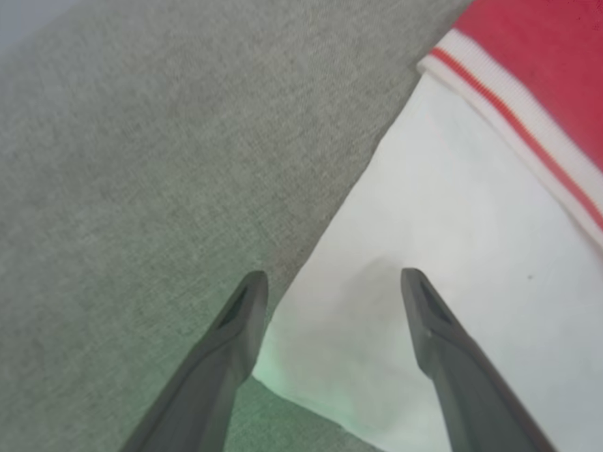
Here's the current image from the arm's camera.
How far away from the viewer does the surface at <501, 23> sit? Use a full sentence.
=> From where the picture was taken, the surface at <501, 23> is about 132 millimeters away.
For the surface at <464, 172> and the surface at <112, 82>, whose distance to the camera is larger? Use a full sentence.
=> Comparing the surface at <464, 172> with the surface at <112, 82>, the object at greater depth is the surface at <112, 82>.
how far past the surface at <487, 151> is the surface at <213, 8>, depth-wise
Use a full sentence.
=> Along the optical axis, the surface at <213, 8> lies beyond the surface at <487, 151> by 35 millimeters.
Camera distance of the surface at <393, 207>? Use a full sentence.
=> The estimated depth of the surface at <393, 207> from the camera is 128 millimeters.
Tell me the distance from the camera to the surface at <502, 93>. Use a full sentence.
=> Along the camera's viewing axis, the surface at <502, 93> is 127 millimeters out.
how far apart the surface at <501, 23> and the surface at <464, 172>
Use a full sentence.
=> The actual distance between the surface at <501, 23> and the surface at <464, 172> is close to 69 millimeters.
Can you measure the surface at <502, 93> to the surface at <393, 207>? Use a full sentence.
=> Taking depth into account, the surface at <502, 93> and the surface at <393, 207> are 65 millimeters apart.
